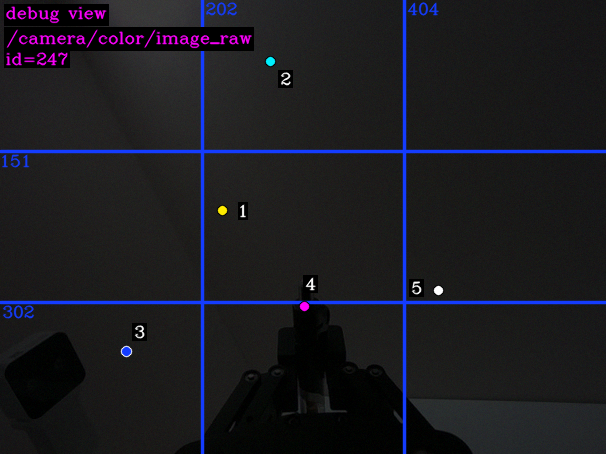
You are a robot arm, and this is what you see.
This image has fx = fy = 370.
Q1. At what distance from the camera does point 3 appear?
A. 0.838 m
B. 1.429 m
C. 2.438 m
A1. A

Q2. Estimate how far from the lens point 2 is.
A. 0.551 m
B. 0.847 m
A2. A

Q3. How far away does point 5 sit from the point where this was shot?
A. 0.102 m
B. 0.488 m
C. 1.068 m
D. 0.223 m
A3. B

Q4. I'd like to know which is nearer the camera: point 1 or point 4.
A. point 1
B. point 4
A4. B

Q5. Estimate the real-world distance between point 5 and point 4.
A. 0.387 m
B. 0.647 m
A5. A

